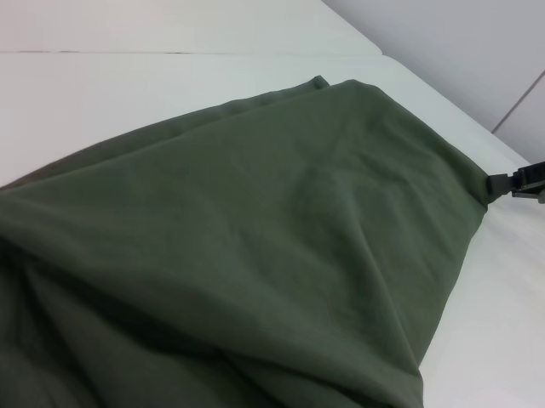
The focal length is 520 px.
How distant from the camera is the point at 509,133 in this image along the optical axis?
0.81 meters

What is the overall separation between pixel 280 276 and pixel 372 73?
51.6cm

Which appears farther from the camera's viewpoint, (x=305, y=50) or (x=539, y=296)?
(x=305, y=50)

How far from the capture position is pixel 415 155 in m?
0.49

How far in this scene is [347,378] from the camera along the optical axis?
25.9 cm

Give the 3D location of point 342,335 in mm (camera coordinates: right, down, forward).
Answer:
(41, 70, 284)

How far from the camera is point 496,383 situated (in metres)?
0.34

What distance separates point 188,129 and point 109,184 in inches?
4.58

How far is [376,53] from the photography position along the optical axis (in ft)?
2.70

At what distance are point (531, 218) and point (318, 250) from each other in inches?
15.08

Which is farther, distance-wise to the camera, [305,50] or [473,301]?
[305,50]

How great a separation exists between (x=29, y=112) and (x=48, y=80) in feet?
0.15

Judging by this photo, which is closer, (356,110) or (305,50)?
(356,110)

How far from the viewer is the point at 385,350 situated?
0.955ft

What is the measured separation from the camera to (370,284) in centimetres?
32.0

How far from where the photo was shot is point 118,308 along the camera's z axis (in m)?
0.23

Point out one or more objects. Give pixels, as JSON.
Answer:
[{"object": "shirt", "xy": [255, 238]}]

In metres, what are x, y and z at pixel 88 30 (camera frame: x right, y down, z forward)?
(-0.151, -0.150, 0.442)
